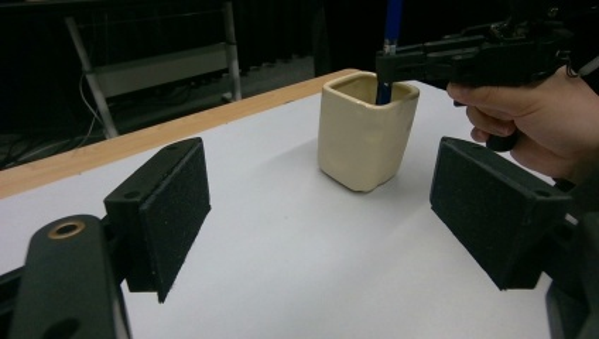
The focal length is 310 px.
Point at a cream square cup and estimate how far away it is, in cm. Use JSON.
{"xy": [363, 133], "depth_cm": 29.7}
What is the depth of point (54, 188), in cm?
34.9
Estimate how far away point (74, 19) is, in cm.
127.1
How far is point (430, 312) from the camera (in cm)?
23.4
